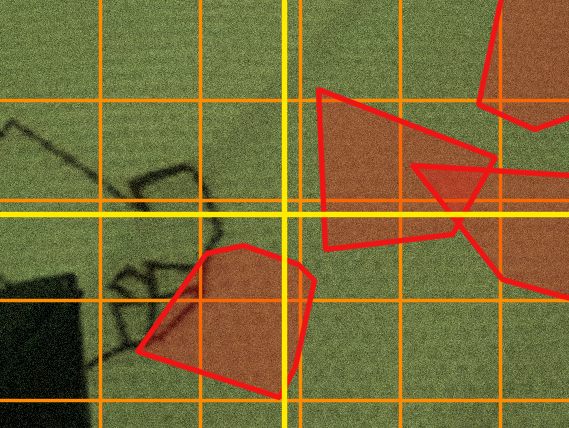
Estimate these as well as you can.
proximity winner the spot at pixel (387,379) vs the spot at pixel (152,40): spot at pixel (387,379)
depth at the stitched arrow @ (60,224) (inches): 8.0
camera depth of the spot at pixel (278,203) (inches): 8.0
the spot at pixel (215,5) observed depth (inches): 9.2
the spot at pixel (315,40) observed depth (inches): 9.0
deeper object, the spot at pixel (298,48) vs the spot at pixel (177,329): spot at pixel (298,48)
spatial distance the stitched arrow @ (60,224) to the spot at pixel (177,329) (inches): 1.4
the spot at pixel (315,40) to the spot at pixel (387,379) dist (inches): 3.5
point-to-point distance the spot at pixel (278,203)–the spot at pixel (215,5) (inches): 2.4
